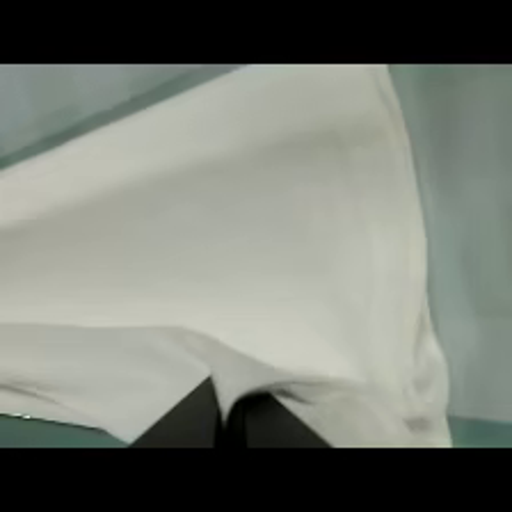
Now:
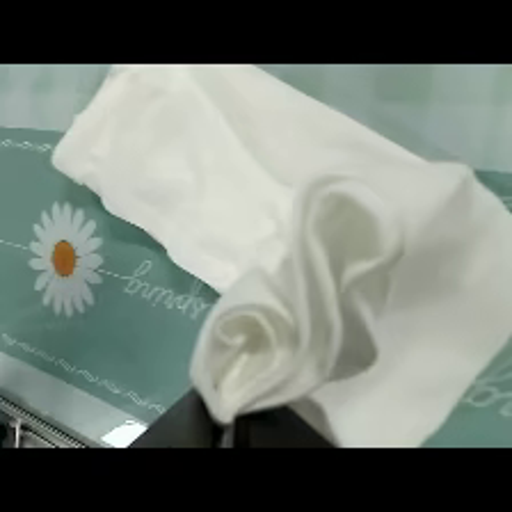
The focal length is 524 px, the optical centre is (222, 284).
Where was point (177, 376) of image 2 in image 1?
out of view
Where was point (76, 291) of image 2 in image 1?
out of view
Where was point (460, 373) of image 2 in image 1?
out of view
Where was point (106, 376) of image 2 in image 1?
out of view
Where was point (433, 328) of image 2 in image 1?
out of view
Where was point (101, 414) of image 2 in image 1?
out of view
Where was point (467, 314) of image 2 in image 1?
out of view
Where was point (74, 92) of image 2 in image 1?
out of view
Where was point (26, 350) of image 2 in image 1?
out of view
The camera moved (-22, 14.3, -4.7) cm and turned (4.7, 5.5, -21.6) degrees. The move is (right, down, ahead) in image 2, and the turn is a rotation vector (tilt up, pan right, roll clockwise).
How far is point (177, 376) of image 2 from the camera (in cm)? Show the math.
Same point in image 1: out of view, so can't triangulate
Depth by eye ≈ 49.7 cm
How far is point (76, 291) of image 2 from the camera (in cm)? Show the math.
Same point in image 1: out of view, so can't triangulate
Depth by eye ≈ 59.0 cm
